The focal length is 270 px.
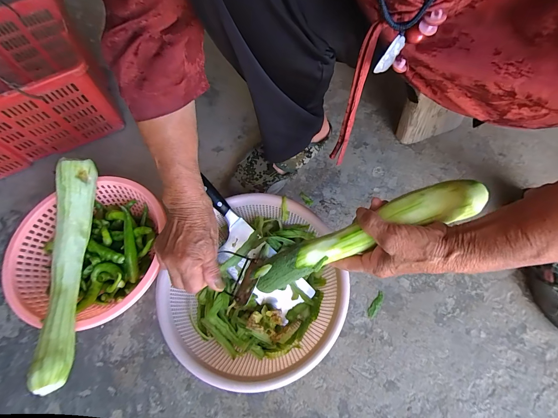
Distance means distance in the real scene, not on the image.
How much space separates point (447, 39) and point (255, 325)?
1.272ft

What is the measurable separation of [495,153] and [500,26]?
51.9 cm

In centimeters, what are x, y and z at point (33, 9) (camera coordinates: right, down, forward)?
(-50.9, -41.4, 56.6)

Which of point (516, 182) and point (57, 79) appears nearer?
point (57, 79)

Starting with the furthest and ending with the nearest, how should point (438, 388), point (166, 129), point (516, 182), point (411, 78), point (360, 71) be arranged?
point (516, 182) → point (438, 388) → point (166, 129) → point (411, 78) → point (360, 71)

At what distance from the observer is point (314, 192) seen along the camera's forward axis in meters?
0.553

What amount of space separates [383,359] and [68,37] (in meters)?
0.795

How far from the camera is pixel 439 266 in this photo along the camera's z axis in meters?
0.271

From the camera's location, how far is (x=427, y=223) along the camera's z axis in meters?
0.312

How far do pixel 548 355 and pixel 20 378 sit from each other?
2.759 feet

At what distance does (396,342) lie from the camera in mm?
439

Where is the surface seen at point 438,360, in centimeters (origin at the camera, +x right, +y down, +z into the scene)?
(25.1, 23.9, 42.6)

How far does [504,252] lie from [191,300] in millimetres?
417

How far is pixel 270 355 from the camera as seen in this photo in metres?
0.415

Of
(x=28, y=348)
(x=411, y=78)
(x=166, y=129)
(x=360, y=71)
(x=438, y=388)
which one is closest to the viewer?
(x=360, y=71)

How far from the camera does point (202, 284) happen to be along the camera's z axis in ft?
1.133

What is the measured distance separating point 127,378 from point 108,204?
11.92 inches

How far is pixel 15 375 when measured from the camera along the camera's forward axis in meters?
0.439

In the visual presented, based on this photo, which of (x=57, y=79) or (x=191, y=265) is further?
(x=57, y=79)

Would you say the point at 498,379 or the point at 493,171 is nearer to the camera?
the point at 498,379

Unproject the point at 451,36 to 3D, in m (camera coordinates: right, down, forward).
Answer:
(0.122, -0.122, 0.193)

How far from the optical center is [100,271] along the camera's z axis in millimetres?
432

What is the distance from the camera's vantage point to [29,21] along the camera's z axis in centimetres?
57.6
